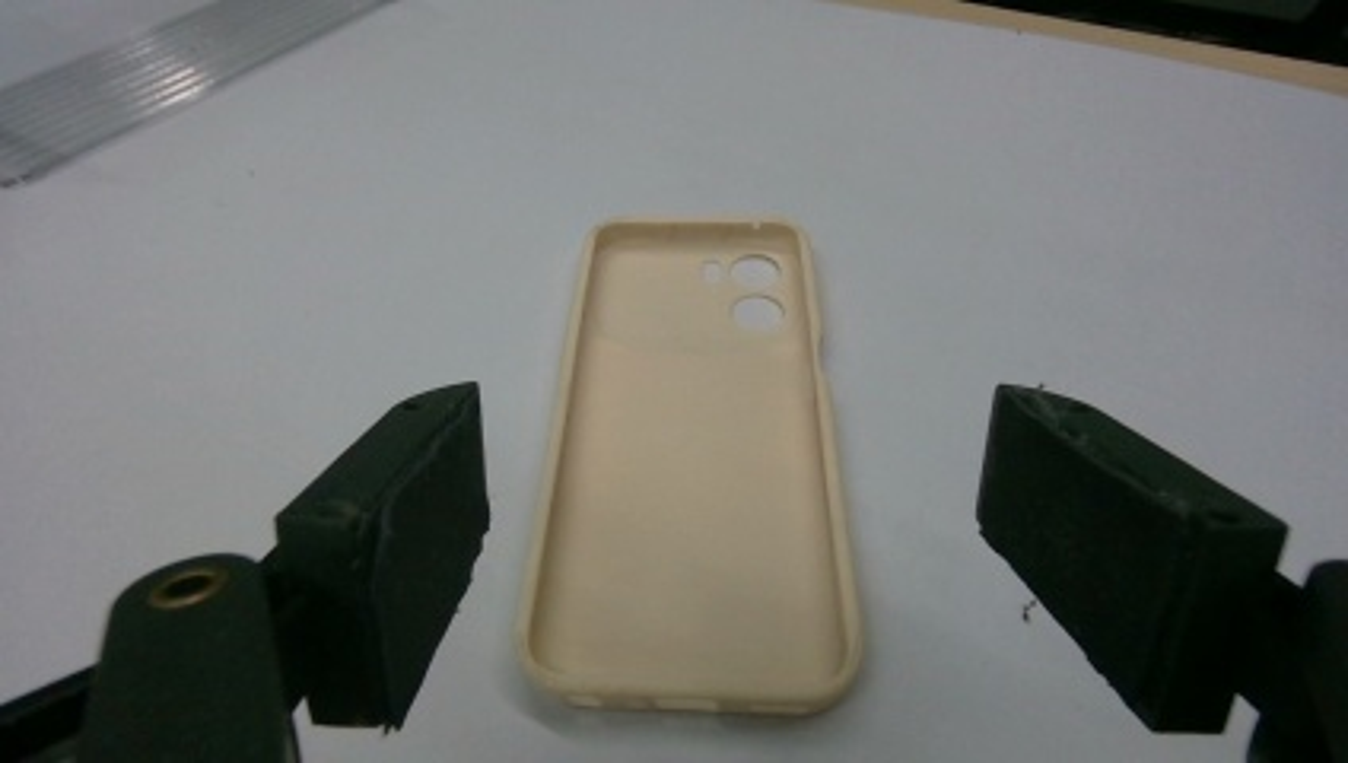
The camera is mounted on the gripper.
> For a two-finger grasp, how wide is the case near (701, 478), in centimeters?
8.1 centimeters wide.
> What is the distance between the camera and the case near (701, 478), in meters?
Maybe 0.197 meters.
